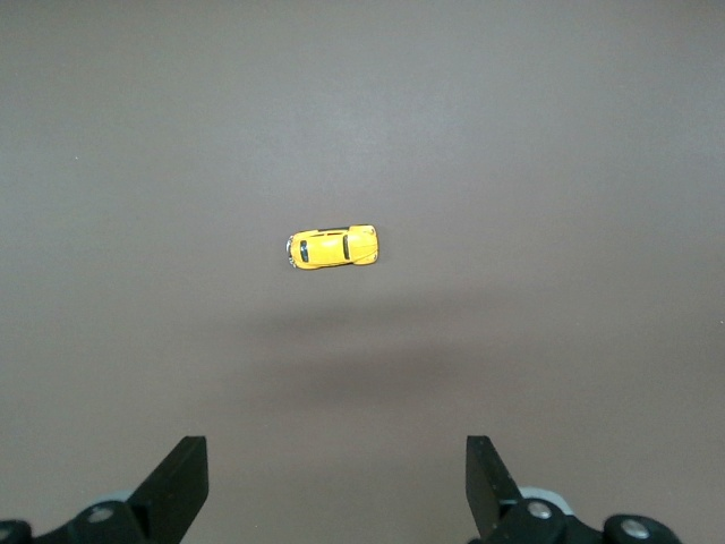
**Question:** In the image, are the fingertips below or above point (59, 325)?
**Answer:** The fingertips appear below point (59, 325) in the image.

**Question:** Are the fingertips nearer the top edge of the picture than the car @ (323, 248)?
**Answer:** No.

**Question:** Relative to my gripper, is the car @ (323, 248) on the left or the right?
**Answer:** Left, judging by the image.

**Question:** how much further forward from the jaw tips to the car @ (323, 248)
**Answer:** That'd be 36.3 centimeters.

